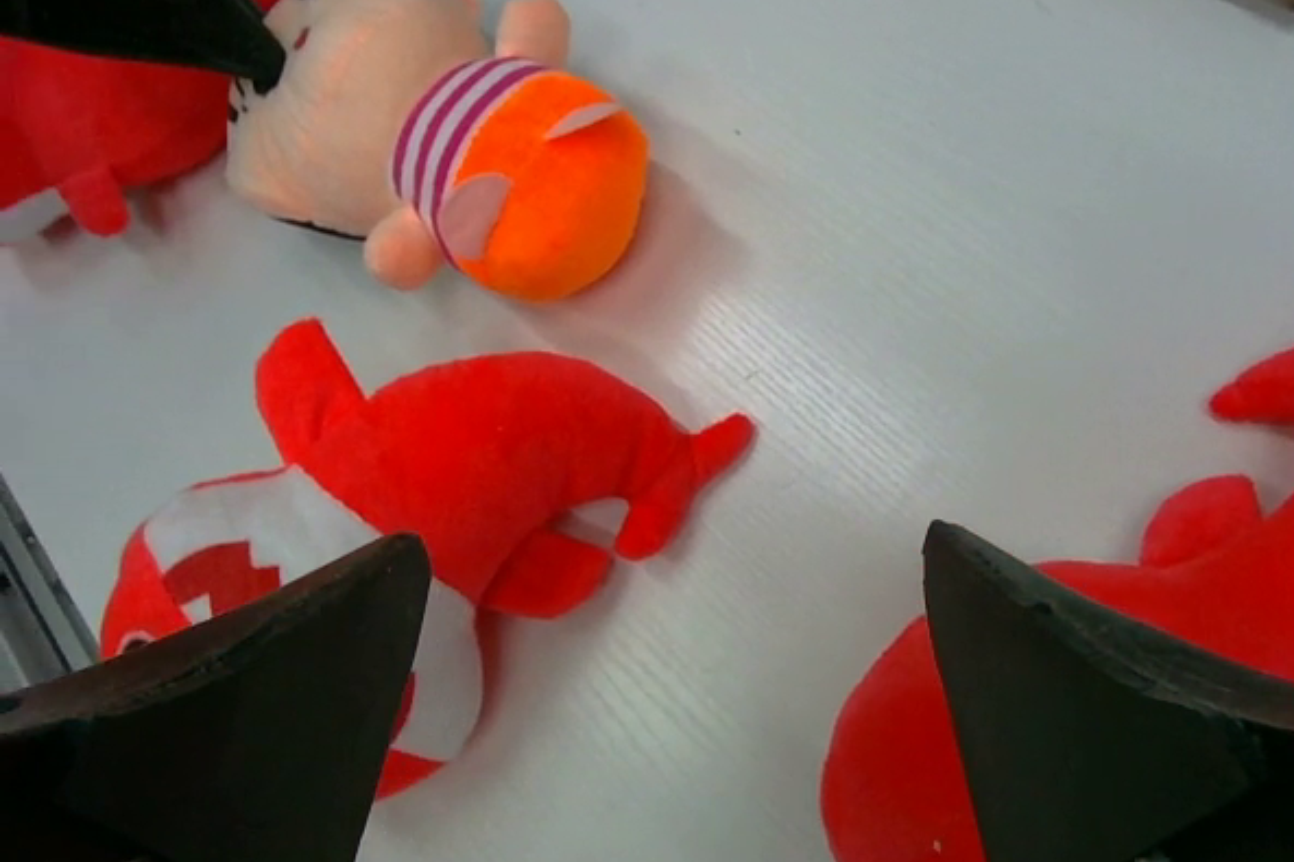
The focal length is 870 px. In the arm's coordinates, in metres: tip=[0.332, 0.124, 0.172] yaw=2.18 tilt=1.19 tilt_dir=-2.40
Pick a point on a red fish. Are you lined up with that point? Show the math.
Red fish: at (94, 129)
Going straight down, the gripper lands at: (840, 617)
Error right in the image ≈ -0.319 m
Error up in the image ≈ 0.229 m
Image right, in the arm's axes = (cos(yaw), sin(yaw)) = (cos(2.18), sin(2.18)) = (-0.572, 0.820)
Image up, in the arm's axes = (-sin(yaw), cos(yaw)) = (-0.820, -0.572)
Move = error right × image right + error up × image up = -0.319 × (-0.572, 0.820) + 0.229 × (-0.820, -0.572) = (-0.005, -0.393) m
Goal = tip + move = (0.332, 0.124) + (-0.005, -0.393) = (0.327, -0.269) m
Length of the move = √((-0.005)² + (-0.393)²) = 0.393 m
Lined up (within 0.02 m)? 0.393 ≥ 0.02, so no
